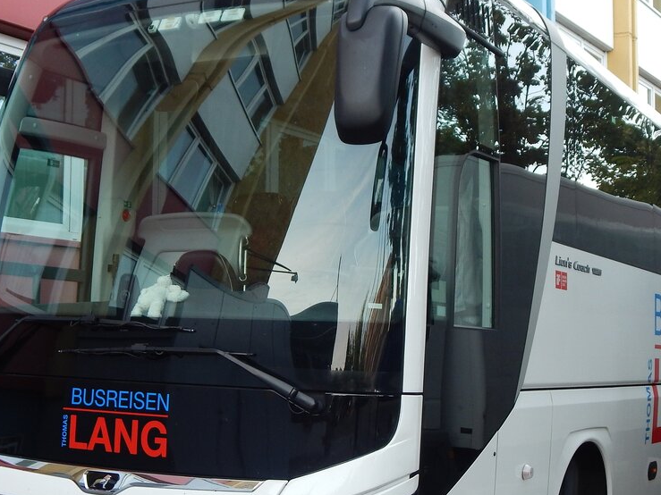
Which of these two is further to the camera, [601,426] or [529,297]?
[601,426]

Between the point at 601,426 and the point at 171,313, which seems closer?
the point at 171,313

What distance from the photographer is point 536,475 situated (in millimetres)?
5589

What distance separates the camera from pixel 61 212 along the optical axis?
4954mm

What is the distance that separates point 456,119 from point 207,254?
1255 millimetres

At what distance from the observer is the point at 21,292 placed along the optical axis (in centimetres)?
493

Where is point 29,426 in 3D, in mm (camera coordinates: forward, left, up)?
(4768, 1299, -775)

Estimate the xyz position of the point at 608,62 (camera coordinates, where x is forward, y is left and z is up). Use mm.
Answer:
(22362, -5527, 3680)

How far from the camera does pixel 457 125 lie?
4885 millimetres

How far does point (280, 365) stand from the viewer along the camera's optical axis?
170 inches

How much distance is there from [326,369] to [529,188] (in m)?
1.86

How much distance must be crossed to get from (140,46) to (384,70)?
160 cm

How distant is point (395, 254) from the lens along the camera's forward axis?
4.42m

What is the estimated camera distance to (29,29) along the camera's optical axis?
29.4 feet

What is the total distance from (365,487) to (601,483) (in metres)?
2.99

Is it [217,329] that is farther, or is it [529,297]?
[529,297]

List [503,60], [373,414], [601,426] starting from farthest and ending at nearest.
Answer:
[601,426], [503,60], [373,414]

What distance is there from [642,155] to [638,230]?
0.62 meters

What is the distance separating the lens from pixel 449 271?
4.70m

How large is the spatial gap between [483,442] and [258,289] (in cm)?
130

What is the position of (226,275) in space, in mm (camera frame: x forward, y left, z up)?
(4486, 419, -114)

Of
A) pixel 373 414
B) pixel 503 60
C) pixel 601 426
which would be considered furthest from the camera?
pixel 601 426

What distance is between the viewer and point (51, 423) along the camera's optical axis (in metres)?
4.71
